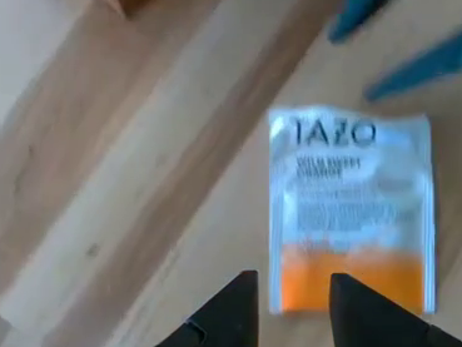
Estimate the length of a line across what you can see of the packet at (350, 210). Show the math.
Actual size ≈ 6.7 cm
Edge pixels: (271, 211), (434, 209)
Size in the image = √((434 − 271)² + (211 − 209)²) = 163 px
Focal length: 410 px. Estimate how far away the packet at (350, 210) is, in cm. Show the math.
Depth = focal length × actual size ÷ size in the image = 410 × 6.7 ÷ 163 = 16.9 cm
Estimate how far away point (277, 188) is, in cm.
16.6
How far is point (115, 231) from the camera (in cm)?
16.2
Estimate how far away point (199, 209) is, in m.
0.165
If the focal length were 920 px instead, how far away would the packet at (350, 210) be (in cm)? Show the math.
Depth = focal length × actual size ÷ size in the image = 920 × 6.7 ÷ 163 = 37.8 cm
